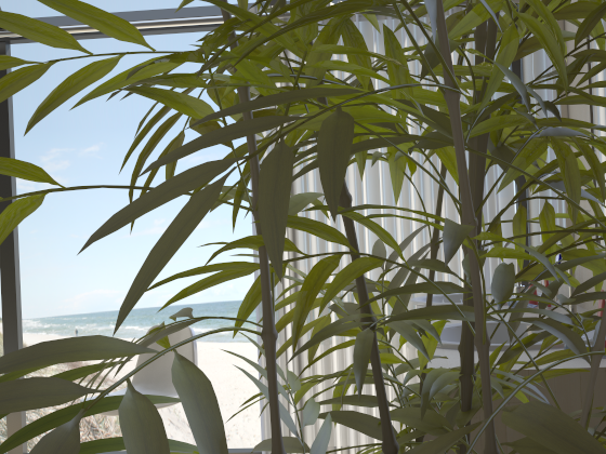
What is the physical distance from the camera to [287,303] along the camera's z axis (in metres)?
0.99

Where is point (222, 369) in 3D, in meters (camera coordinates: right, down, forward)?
(-1.25, 2.21, 14.89)

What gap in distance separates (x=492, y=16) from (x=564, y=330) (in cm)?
21

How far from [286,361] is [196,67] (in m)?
11.1

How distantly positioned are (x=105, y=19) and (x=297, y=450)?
0.39m

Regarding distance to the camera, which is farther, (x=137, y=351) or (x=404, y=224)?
(x=404, y=224)

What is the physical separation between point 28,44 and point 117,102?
5.06ft

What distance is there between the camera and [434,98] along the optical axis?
2.70ft

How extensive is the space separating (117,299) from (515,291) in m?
11.8

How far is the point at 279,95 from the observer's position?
0.54 metres

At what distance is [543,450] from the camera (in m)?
0.64

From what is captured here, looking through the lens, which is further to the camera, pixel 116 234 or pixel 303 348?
pixel 116 234

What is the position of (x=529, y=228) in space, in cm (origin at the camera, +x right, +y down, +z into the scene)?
(104, 1, 436)

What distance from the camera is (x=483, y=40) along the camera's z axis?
2.57 ft

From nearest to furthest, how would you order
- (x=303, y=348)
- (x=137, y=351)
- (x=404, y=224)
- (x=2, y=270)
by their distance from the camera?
(x=137, y=351), (x=303, y=348), (x=404, y=224), (x=2, y=270)

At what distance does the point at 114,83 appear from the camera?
0.82 metres

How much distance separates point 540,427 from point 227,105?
553 mm

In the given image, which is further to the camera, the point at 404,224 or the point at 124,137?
the point at 124,137

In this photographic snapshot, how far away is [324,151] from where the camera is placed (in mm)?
477

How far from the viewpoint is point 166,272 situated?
14.8 m

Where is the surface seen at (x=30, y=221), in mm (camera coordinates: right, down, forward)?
(-4075, -89, 14412)

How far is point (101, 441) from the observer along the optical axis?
0.77 metres

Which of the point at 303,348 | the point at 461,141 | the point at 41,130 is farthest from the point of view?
the point at 41,130
